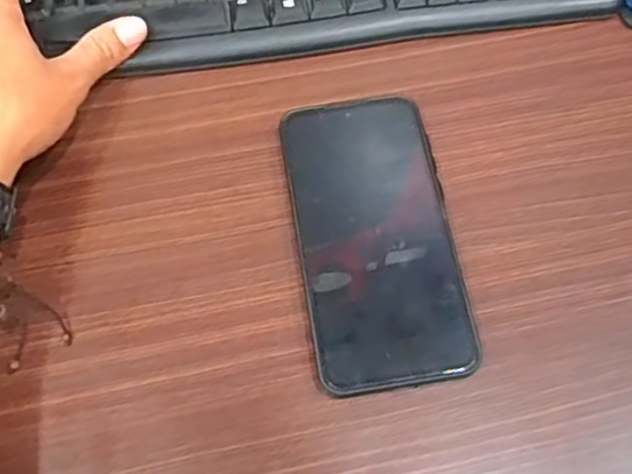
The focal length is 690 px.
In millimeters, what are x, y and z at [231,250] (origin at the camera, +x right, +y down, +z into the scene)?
(-45, 7, 371)

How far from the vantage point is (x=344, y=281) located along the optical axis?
0.351 meters

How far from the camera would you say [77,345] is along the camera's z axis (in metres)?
0.349

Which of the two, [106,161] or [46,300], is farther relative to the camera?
[106,161]

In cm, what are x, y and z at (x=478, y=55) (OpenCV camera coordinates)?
(10.0, -11.2, 42.0)

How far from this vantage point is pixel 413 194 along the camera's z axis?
36.6 cm

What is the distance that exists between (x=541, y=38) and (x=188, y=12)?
0.722 ft

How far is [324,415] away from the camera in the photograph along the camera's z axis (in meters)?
0.336

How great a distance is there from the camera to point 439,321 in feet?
1.119

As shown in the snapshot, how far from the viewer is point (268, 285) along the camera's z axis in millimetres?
362

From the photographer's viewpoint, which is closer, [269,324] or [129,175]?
[269,324]

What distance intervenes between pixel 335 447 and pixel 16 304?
0.581 feet

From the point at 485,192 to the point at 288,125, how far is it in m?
0.116

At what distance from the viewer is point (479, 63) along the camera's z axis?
0.417 meters

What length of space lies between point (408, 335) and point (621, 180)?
158 mm

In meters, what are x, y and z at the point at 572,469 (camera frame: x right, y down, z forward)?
(0.120, 0.108, 0.328)

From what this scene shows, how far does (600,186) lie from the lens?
1.268ft

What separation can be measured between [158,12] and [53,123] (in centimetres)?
10.4

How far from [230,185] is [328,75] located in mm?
91

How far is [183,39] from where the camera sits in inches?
16.13

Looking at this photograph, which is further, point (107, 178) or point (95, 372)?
point (107, 178)
